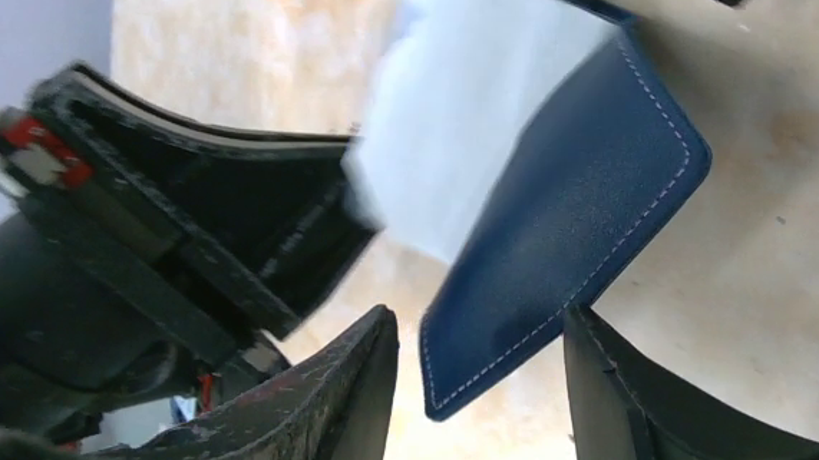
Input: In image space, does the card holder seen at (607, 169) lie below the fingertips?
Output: no
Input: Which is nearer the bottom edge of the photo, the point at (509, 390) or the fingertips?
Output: the point at (509, 390)
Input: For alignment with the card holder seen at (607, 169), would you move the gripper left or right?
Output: right
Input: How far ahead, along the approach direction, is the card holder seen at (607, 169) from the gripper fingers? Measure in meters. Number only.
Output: 0.016
